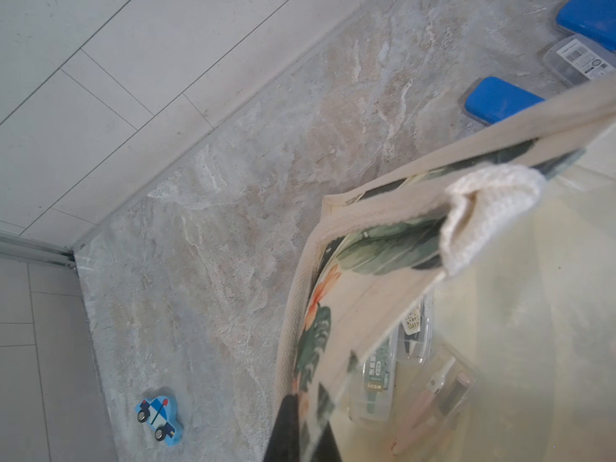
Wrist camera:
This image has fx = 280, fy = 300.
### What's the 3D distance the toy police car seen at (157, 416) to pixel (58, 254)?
38.4cm.

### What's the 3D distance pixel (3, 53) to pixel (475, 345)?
61.4cm.

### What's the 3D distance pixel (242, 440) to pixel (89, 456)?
26.9cm.

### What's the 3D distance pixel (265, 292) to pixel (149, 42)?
36.2cm.

